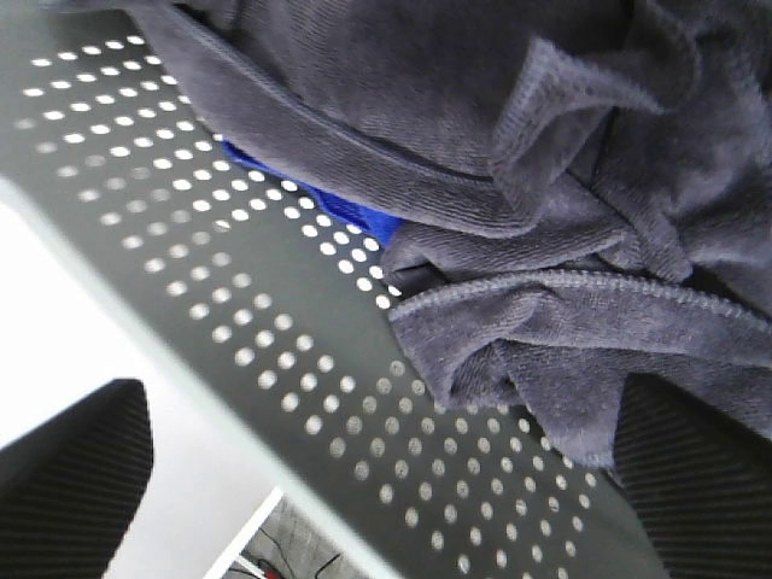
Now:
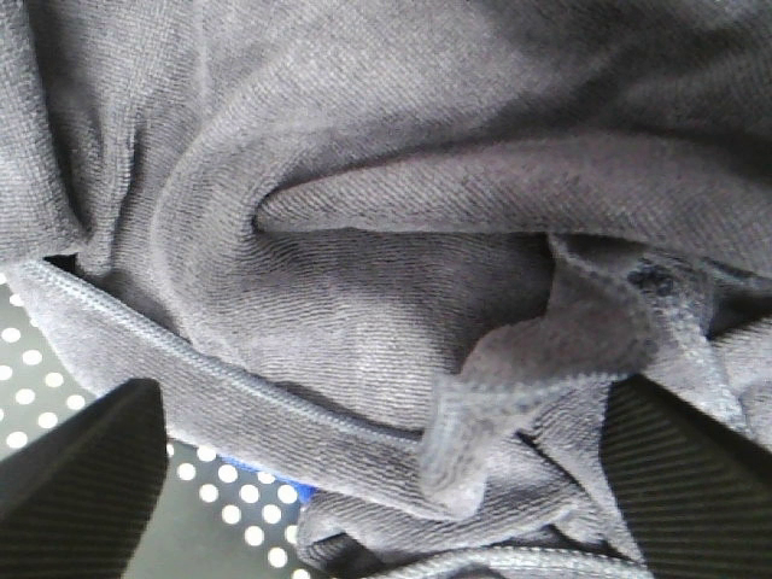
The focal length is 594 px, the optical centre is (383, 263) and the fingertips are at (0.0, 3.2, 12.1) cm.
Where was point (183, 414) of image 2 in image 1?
[297, 153]
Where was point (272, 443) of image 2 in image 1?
[368, 181]
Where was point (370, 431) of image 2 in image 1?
[451, 176]
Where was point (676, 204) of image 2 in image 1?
out of view
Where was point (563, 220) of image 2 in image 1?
out of view
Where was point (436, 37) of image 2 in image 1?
out of view
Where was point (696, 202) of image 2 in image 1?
out of view
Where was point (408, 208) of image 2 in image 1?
out of view
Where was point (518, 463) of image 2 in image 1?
[576, 203]
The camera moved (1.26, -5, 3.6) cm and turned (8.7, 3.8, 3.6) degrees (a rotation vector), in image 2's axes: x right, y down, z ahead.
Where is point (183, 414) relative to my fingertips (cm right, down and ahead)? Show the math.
Match in image 1: (297, 153)
Lens distortion: small
Without the rotation = (297, 153) rotated by (-8.7, -3.8, -3.6) degrees = (254, 250)
Parallax in y = 250 - 414 = -164 px
Pixels from centre = 250 - 263 = -13 px
Depth = (focal length · move down - pixels from centre · move ahead) / parallax = (594 · (-5) - (-13) · 3.6) / (-164) = (-2970 - (-46.8)) / (-164) = -2923.2 / (-164) = 17.8 cm
Right of the camera = (x - centre x) · depth / focal length = (183 - 383) · 17.8 / 594 = -6.0 cm
Down from the camera = (y - centre y) · depth / focal length = (414 - 263) · 17.8 / 594 = 4.5 cm
From the fingertips = (right, down, depth) - fingertips = (-6.0, 4.5, 17.8) - (0.0, 3.2, 12.1) = (-6.0, 1.3, 5.7) cm
Between the fingers? no
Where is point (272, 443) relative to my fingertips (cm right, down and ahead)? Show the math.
Match in image 1: (368, 181)
Lens distortion: small
Without the rotation = (368, 181) rotated by (-8.7, -3.8, -3.6) degrees = (326, 274)
Parallax in y = 274 - 443 = -169 px
Pixels from centre = 274 - 263 = 11 px
Depth = (focal length · move down - pixels from centre · move ahead) / parallax = (594 · (-5) - 11 · 3.6) / (-169) = (-2970 - 39.6) / (-169) = -3009.6 / (-169) = 17.8 cm
Right of the camera = (x - centre x) · depth / focal length = (272 - 383) · 17.8 / 594 = -3.3 cm
Down from the camera = (y - centre y) · depth / focal length = (443 - 263) · 17.8 / 594 = 5.4 cm
From the fingertips = (right, down, depth) - fingertips = (-3.3, 5.4, 17.8) - (0.0, 3.2, 12.1) = (-3.3, 2.2, 5.7) cm
Between the fingers? no
